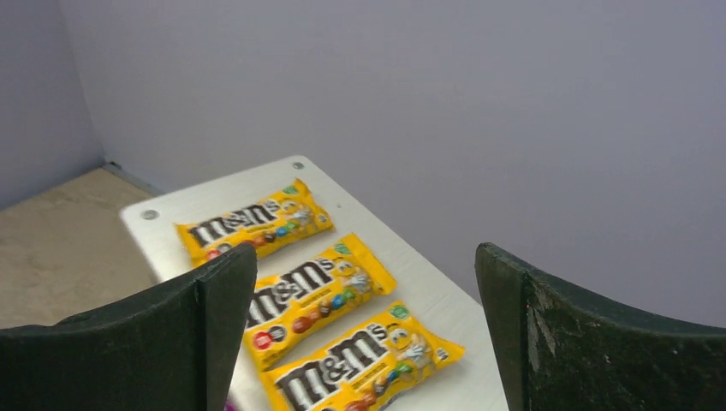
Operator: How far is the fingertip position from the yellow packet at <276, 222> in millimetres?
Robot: Approximately 198 millimeters.
